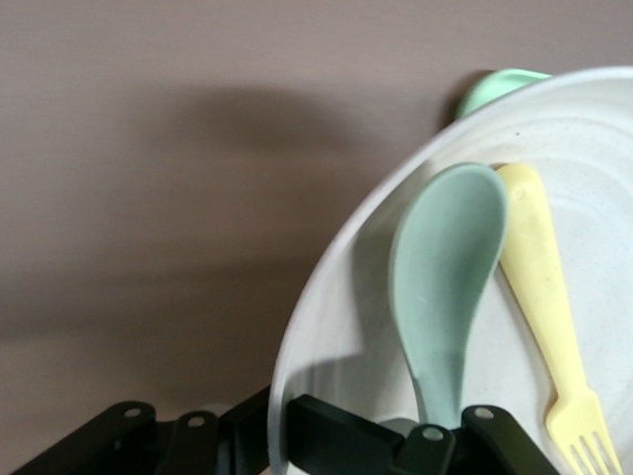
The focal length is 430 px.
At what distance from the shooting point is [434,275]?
13.1cm

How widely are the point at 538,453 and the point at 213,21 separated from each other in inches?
8.29

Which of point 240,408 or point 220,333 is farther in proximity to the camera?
point 220,333

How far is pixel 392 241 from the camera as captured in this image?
0.443ft

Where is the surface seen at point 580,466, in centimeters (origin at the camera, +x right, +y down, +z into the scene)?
(11.6, 10.0, 18.3)

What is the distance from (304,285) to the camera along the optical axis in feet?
0.850

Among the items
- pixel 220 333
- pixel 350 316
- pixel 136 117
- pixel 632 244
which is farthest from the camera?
pixel 220 333

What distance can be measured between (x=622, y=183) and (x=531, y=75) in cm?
14.7

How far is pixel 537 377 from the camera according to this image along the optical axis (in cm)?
17.7

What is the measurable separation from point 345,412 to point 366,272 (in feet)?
0.141

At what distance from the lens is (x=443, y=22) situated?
0.804 ft

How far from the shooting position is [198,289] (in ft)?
0.777

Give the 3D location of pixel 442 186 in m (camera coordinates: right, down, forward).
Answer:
(0.036, -0.015, 0.122)

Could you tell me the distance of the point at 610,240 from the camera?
0.167 metres

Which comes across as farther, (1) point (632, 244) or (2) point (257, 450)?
(1) point (632, 244)

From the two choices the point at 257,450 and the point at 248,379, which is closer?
the point at 257,450

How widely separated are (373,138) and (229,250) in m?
0.105

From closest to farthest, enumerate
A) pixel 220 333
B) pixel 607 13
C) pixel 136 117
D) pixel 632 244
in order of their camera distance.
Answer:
1. pixel 632 244
2. pixel 136 117
3. pixel 220 333
4. pixel 607 13

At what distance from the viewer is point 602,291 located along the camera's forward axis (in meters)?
0.174

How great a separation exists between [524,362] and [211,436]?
0.132 m

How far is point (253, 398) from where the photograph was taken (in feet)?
0.424

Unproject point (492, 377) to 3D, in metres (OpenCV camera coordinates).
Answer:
(0.071, 0.057, 0.171)

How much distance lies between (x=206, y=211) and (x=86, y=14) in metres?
0.101
